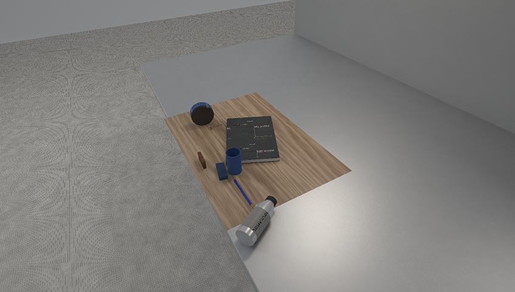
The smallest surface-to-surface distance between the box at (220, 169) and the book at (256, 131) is 7 millimetres.
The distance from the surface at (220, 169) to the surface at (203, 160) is 60 millimetres.
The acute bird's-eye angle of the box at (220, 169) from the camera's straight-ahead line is 14°.
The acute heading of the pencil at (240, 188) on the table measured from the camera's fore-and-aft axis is 27°.
